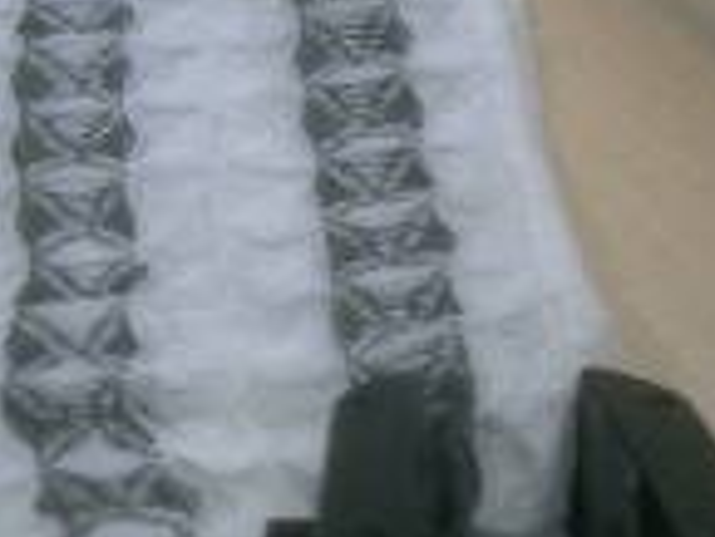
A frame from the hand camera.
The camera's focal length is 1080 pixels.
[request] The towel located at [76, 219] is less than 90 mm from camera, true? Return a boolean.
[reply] false
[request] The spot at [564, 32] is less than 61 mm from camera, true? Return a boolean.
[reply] false
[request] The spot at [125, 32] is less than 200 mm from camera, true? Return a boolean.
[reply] true
